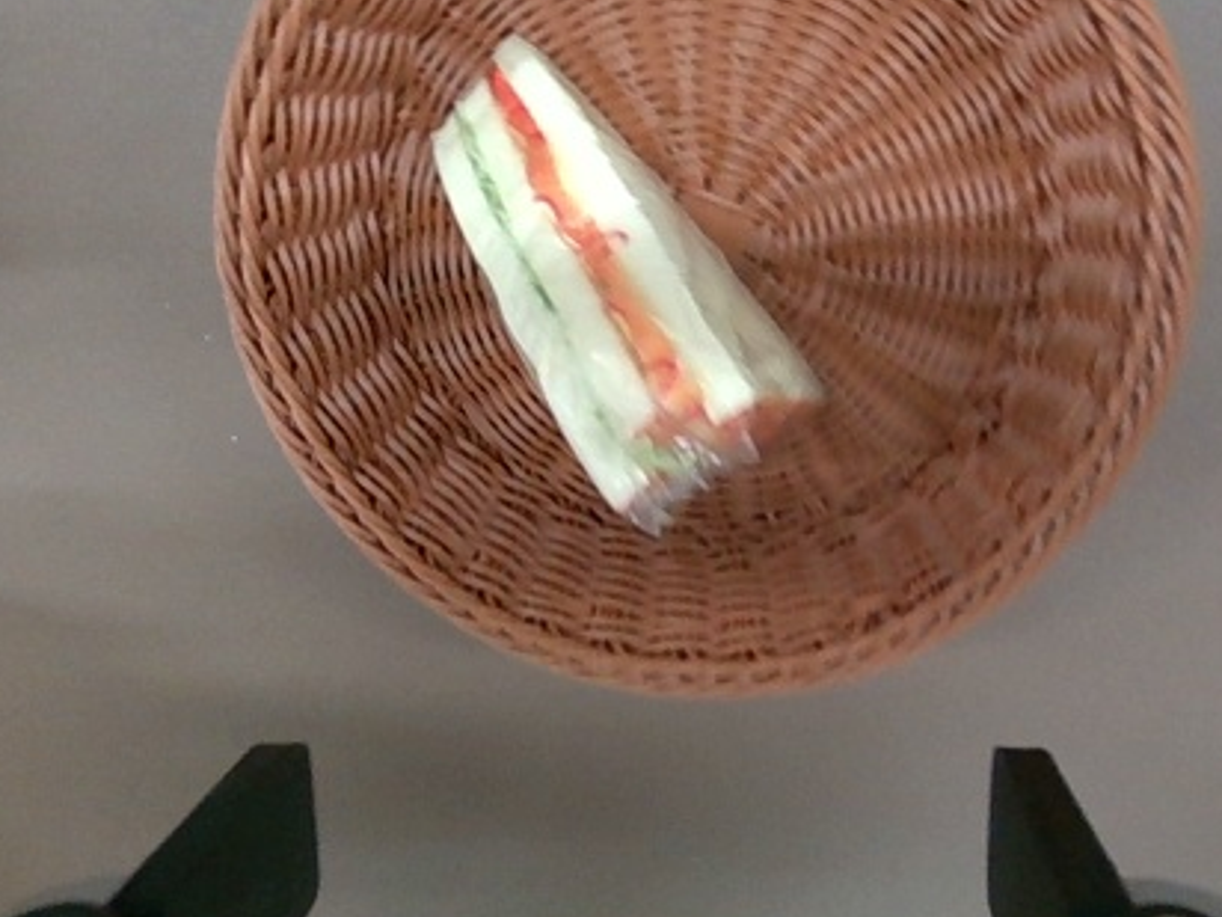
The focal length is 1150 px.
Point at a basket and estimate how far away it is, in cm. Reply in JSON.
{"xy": [977, 25], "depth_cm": 36.4}
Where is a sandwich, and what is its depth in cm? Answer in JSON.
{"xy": [621, 286], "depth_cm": 29.9}
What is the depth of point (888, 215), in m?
0.379
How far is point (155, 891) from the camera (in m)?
0.113
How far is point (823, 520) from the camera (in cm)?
41.1
